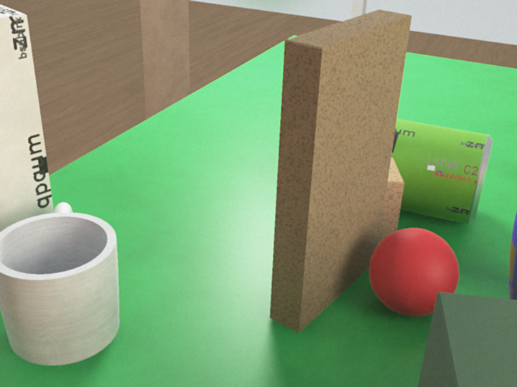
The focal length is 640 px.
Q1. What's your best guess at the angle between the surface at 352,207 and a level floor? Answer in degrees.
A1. 90 deg

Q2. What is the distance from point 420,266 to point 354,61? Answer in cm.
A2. 13.2cm

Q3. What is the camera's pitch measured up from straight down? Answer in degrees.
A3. 62 deg

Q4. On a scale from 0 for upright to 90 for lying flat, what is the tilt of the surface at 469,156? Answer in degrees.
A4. 51 deg

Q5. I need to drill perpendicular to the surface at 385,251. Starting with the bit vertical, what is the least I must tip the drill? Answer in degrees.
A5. 50 deg

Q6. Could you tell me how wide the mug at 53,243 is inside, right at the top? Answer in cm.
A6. 6.1cm

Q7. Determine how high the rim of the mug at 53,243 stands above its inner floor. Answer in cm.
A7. 5.4cm

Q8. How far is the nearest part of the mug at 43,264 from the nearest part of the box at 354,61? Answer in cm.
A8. 9.3cm

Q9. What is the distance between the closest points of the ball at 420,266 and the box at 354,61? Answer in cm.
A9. 1.3cm

